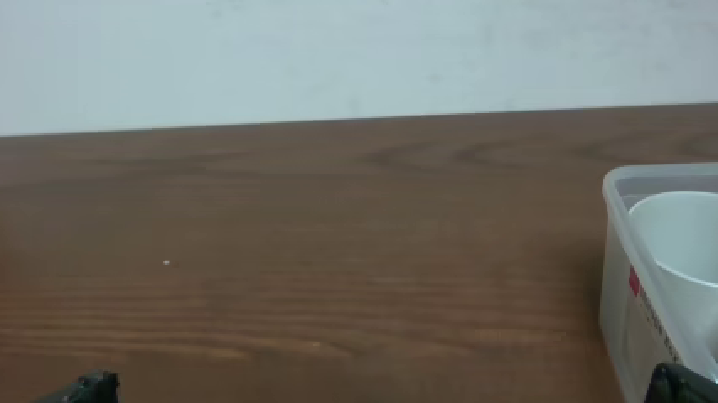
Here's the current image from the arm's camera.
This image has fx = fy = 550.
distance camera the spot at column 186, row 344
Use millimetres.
344 mm

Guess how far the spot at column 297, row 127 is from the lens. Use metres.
0.612 m

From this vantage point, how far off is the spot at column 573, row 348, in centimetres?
31.5 cm

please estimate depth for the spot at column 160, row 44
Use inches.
22.9 in

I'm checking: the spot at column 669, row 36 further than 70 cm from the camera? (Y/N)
N

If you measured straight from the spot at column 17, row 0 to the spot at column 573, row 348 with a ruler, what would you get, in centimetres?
61.8 cm

